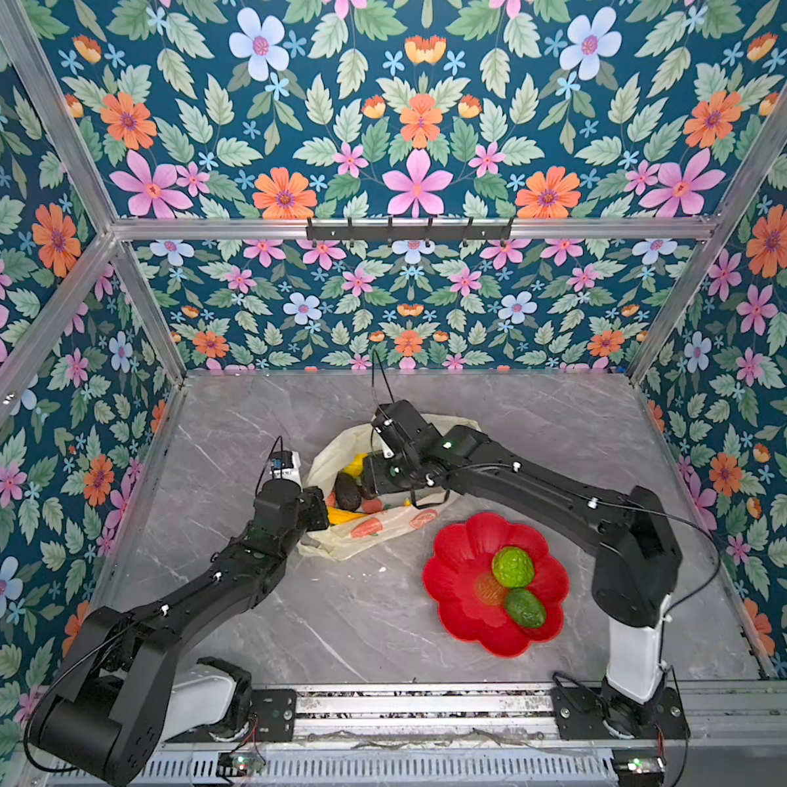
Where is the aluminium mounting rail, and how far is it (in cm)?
(330, 737), 73.8 cm
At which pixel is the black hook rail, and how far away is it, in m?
(391, 232), 0.939 m
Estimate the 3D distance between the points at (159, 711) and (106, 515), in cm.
64.1
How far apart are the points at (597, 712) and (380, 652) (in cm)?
35.2
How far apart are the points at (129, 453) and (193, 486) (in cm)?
17.7
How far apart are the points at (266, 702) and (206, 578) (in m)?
0.33
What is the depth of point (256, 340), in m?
1.19
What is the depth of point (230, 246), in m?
0.99
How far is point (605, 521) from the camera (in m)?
0.50
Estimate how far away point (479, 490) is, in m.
0.60
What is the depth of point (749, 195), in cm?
88.4
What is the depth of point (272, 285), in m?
1.07
